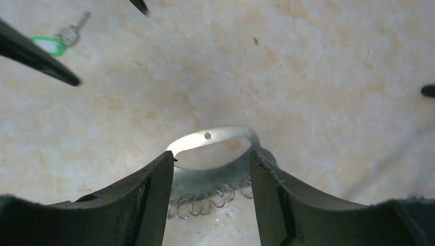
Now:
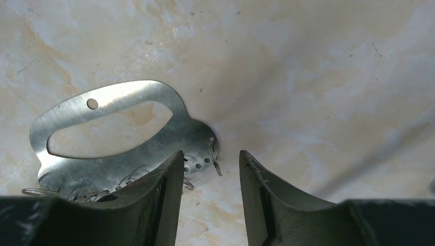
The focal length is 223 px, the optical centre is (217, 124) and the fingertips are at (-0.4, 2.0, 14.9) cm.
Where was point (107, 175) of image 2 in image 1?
[206, 182]
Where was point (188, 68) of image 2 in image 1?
[262, 120]
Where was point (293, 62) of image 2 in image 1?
[314, 121]
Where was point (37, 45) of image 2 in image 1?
[187, 104]
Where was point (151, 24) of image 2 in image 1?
[246, 99]
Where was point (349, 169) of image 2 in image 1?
[354, 187]
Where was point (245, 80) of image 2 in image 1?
[290, 128]
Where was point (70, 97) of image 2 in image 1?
[195, 131]
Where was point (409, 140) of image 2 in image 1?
[383, 168]
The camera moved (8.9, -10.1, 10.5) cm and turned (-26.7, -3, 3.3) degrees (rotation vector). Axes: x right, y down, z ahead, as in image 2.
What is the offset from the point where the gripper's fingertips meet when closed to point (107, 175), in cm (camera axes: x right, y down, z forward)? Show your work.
Same point in image 1: (206, 182)
Lens distortion: small
Without the rotation = (206, 182) rotated by (26.7, 3, -3.3) degrees = (218, 76)
Shift in x = 218 − 107 = 111 px
Pixels from centre = 218 − 217 = 1 px
Depth = (focal length × move right − pixels from centre × move ahead) / shift = (223 × 8.9 − 1 × 10.5) / 111 = (1984.7 − 10.5) / 111 = 1974.2 / 111 = 17.8 cm
Right of the camera = (x − centre x) × depth / focal length = (107 − 217) × 17.8 / 223 = -8.8 cm
Down from the camera = (y − centre y) × depth / focal length = (175 − 124) × 17.8 / 223 = 4.1 cm
Offset = (right, down, depth) − fingertips = (-8.8, 4.1, 17.8) − (-0.4, 2.0, 14.9) = (-8.4, 2.1, 2.9) cm
Is that point where the fingertips would close? no
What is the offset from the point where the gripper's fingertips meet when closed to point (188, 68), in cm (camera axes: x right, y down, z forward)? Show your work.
Same point in image 1: (262, 120)
Lens distortion: small
Without the rotation = (262, 120) rotated by (26.7, 3, -3.3) degrees = (278, 2)
Shift in x = 278 − 188 = 90 px
Pixels from centre = 278 − 217 = 61 px
Depth = (focal length × move right − pixels from centre × move ahead) / shift = (223 × 8.9 − 61 × 10.5) / 90 = (1984.7 − 640.5) / 90 = 1344.2 / 90 = 14.9 cm
Right of the camera = (x − centre x) × depth / focal length = (188 − 217) × 14.9 / 223 = -1.9 cm
Down from the camera = (y − centre y) × depth / focal length = (68 − 124) × 14.9 / 223 = -3.7 cm
Offset = (right, down, depth) − fingertips = (-1.9, -3.7, 14.9) − (-0.4, 2.0, 14.9) = (-1.5, -5.7, 0.0) cm
Is that point where the fingertips would close? no
